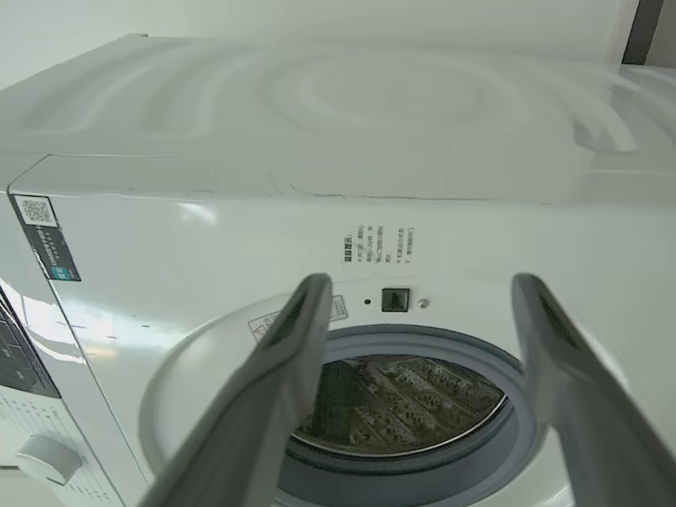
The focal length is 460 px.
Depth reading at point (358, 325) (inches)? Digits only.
15.3

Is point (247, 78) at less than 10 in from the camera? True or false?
False.

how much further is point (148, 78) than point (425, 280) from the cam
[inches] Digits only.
7.0

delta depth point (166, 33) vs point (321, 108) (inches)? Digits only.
16.0

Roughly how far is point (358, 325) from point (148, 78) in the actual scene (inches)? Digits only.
14.4

